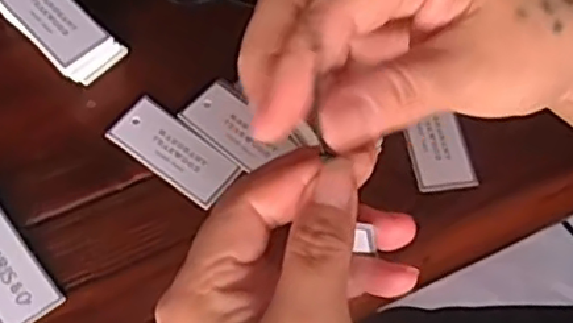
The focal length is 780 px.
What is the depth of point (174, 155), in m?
0.341
